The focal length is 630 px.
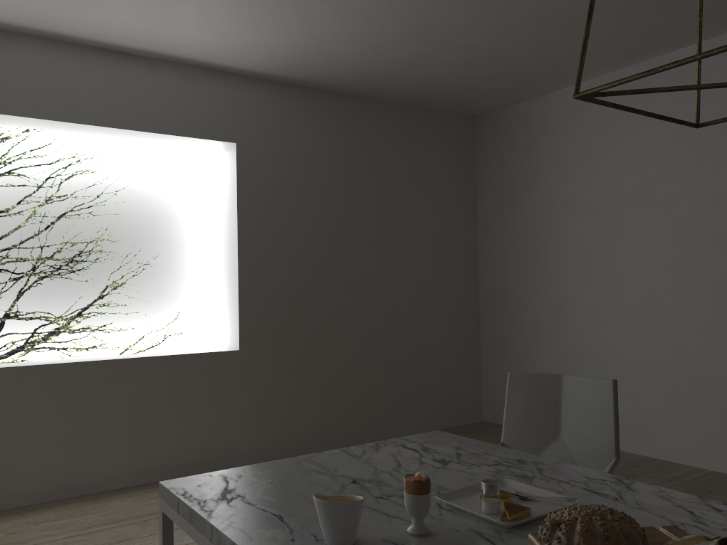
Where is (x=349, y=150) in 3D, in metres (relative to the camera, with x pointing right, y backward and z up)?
(-0.10, -4.31, 0.83)

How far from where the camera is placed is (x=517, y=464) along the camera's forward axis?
1.57 metres

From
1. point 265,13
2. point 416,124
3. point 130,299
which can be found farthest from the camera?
point 416,124

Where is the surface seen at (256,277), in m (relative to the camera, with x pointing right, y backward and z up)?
(-0.66, -3.89, -0.03)

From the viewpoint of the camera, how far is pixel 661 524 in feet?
3.79

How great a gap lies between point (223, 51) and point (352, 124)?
3.62 feet

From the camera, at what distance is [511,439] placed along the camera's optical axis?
210 centimetres

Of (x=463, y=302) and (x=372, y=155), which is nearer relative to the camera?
(x=372, y=155)

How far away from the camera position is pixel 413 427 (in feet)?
14.9

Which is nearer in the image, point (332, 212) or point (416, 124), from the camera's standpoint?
point (332, 212)

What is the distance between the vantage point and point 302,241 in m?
4.08

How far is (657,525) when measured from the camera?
1154 mm

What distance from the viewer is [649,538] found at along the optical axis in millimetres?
1020

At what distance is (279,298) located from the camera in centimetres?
397

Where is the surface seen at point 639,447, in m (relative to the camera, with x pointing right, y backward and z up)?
(1.67, -3.82, -1.06)

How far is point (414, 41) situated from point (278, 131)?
3.51 feet

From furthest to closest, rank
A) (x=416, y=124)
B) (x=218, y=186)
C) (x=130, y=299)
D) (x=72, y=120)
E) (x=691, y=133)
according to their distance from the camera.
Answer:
(x=416, y=124), (x=218, y=186), (x=130, y=299), (x=691, y=133), (x=72, y=120)

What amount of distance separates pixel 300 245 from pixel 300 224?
133mm

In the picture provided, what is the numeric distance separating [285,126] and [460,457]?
2.88m

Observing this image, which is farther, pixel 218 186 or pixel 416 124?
pixel 416 124

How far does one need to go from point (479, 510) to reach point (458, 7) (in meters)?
2.50

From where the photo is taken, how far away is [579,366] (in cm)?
418

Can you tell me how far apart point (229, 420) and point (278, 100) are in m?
2.01
